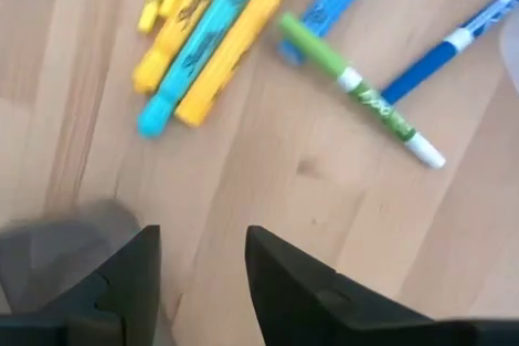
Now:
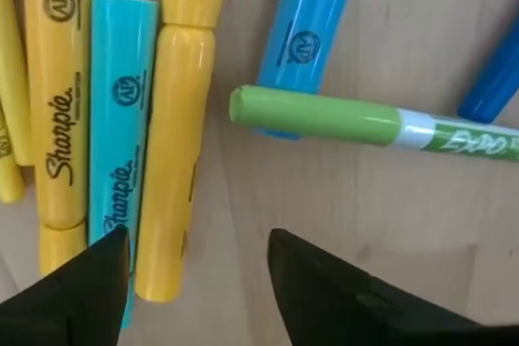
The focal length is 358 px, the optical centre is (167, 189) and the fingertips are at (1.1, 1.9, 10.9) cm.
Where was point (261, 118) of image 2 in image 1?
[289, 30]
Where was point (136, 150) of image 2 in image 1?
[224, 27]
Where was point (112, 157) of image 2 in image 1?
[211, 24]
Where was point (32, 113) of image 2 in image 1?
out of view
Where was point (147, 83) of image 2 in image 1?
out of view
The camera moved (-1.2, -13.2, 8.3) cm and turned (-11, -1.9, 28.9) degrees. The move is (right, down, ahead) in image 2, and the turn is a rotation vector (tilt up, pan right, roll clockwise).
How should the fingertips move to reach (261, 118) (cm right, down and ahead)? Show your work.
Same point in image 1: (289, 30)
Lens distortion: small
Corrected for the turn = (289, 30) rotated by (11, 1.9, -28.9) degrees = (195, -111)
Disparity in y = -111 - 118 = -229 px
Pixels from centre = -111 - 189 = -300 px
Depth = (focal length · move down - pixels from centre · move ahead) / disparity = (358 · (-13.2) - (-300) · 8.3) / (-229) = (-4725.6 - (-2490)) / (-229) = -2235.6 / (-229) = 9.8 cm
Right of the camera = (x - centre x) · depth / focal length = (261 - 167) · 9.8 / 358 = 2.6 cm
Down from the camera = (y - centre y) · depth / focal length = (118 - 189) · 9.8 / 358 = -1.9 cm
Offset = (right, down, depth) - fingertips = (2.6, -1.9, 9.8) - (1.1, 1.9, 10.9) = (1.5, -3.8, -1.1) cm
Between the fingers? no
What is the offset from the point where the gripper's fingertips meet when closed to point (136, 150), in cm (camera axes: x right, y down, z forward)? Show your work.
Same point in image 1: (224, 27)
Lens distortion: small
Corrected for the turn = (224, 27) rotated by (11, 1.9, -28.9) degrees = (129, -75)
Disparity in y = -75 - 150 = -225 px
Pixels from centre = -75 - 189 = -264 px
Depth = (focal length · move down - pixels from centre · move ahead) / disparity = (358 · (-13.2) - (-264) · 8.3) / (-225) = (-4725.6 - (-2191.2)) / (-225) = -2534.4 / (-225) = 11.3 cm
Right of the camera = (x - centre x) · depth / focal length = (136 - 167) · 11.3 / 358 = -1.0 cm
Down from the camera = (y - centre y) · depth / focal length = (150 - 189) · 11.3 / 358 = -1.2 cm
Offset = (right, down, depth) - fingertips = (-1.0, -1.2, 11.3) - (1.1, 1.9, 10.9) = (-2.1, -3.1, 0.4) cm
Between the fingers? no
